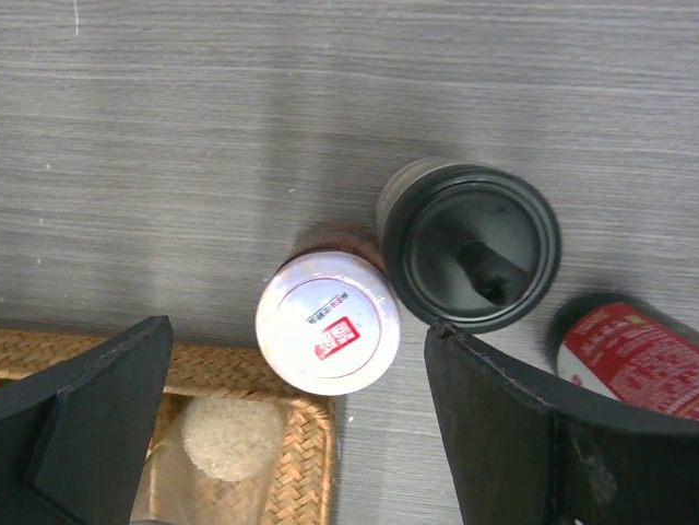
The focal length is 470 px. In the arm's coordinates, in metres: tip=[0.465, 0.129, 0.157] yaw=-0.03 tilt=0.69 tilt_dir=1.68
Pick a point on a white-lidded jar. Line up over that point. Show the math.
White-lidded jar: at (327, 317)
Going straight down, the gripper lands at: (308, 291)
Gap right in the picture: about 0.007 m
Gap up in the picture: about -0.011 m
Picture right, in the arm's axes = (cos(yaw), sin(yaw)) = (cos(-0.03), sin(-0.03)) = (1.000, -0.030)
Picture up, in the arm's axes = (-sin(yaw), cos(yaw)) = (0.030, 1.000)
Move = gap right * picture right + gap up * picture up = 0.007 * (1.000, -0.030) + (-0.011) * (0.030, 1.000) = (0.007, -0.011) m
New position = tip + move = (0.465, 0.129) + (0.007, -0.011) = (0.472, 0.118) m
Length of the move = sqrt(0.007^2 + (-0.011)^2) = 0.013 m
Lined up before moving (within 0.02 m)? 0.013 < 0.02, so yes
